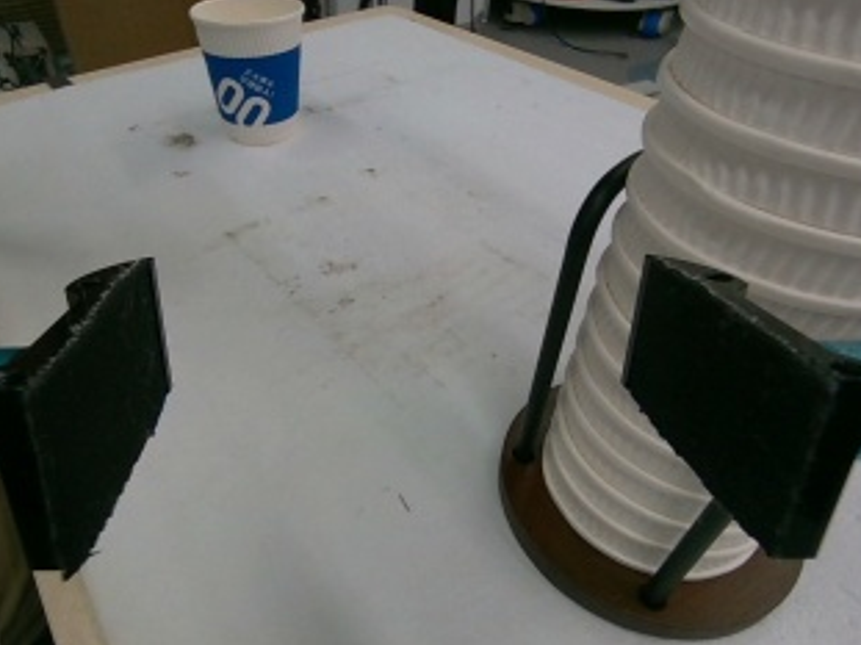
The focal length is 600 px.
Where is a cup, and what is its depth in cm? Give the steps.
Position in the image: (245, 23)
Edge pixels: (209, 70), (297, 70)
Span in the image = 297 - 209 = 88 px
Physical span ~ 6.3 cm
Distance from the camera = focal length * physical span / span in the image = 600 * 6.3 / 88 = 43.0 cm
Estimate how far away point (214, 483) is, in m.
0.244
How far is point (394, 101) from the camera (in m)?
0.526
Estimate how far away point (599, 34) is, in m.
2.633
